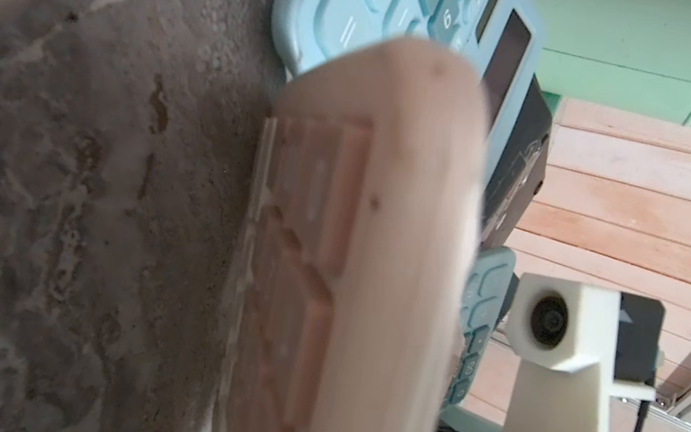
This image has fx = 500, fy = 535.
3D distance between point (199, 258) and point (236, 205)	0.019 metres
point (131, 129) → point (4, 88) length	0.027 metres
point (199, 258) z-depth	0.138 metres
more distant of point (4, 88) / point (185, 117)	Point (185, 117)
